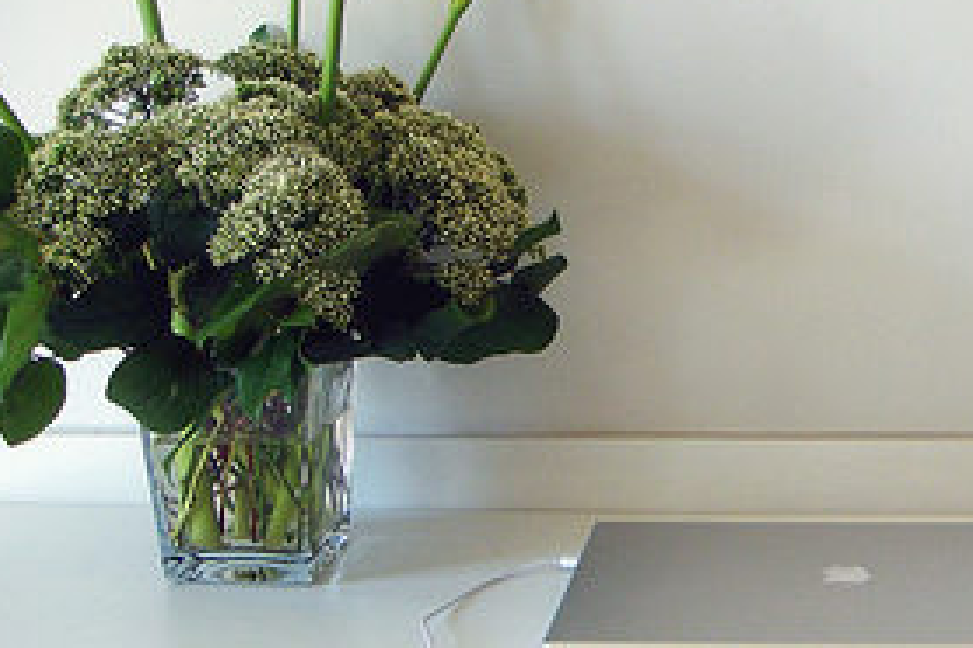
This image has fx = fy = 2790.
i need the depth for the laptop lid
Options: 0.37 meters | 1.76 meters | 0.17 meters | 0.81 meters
1.76 meters
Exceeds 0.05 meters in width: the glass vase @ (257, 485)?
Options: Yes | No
Yes
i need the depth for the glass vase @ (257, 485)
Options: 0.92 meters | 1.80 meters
1.80 meters
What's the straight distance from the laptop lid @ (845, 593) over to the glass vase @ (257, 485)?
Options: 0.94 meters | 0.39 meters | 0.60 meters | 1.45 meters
0.39 meters
